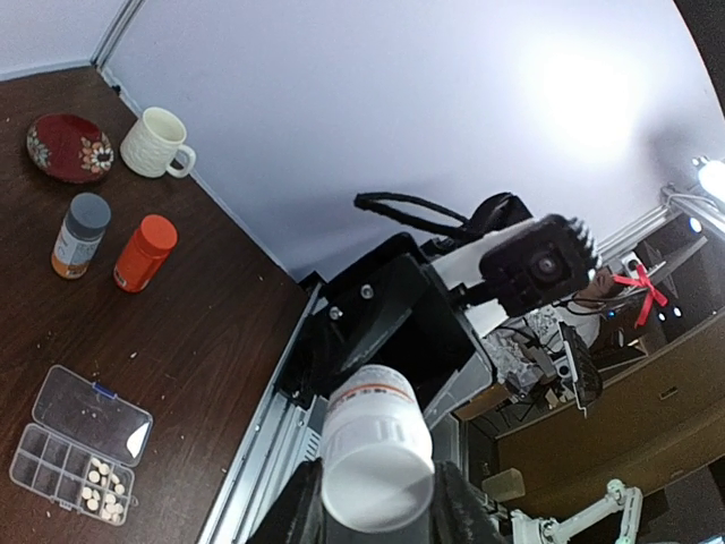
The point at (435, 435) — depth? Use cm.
84.8 cm
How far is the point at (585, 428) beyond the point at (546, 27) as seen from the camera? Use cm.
189.4 cm
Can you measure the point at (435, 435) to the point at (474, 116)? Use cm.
69.6 cm
